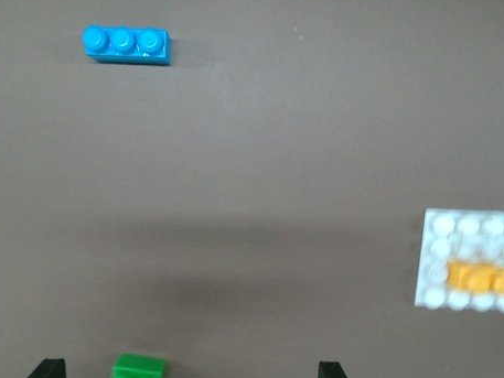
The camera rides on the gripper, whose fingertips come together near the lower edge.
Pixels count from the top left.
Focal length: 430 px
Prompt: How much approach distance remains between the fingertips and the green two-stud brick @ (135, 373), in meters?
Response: 0.368 m along the approach axis.

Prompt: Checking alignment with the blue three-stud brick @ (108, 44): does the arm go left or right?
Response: Left, I think.

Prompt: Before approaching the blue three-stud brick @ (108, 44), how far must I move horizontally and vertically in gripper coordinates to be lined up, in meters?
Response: Aligning the claw with the blue three-stud brick @ (108, 44) in the end effector's frame takes 0.118 m to the left and 0.222 m up.

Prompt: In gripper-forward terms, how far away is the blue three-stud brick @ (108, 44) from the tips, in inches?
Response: The blue three-stud brick @ (108, 44) is 13.5 in ahead.

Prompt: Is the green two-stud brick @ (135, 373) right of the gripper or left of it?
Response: Looks like left.

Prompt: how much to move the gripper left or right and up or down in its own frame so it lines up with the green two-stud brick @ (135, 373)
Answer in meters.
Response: To line the gripper up with the green two-stud brick @ (135, 373) in its own frame, it should move 0.100 m to the left and 0.180 m down.

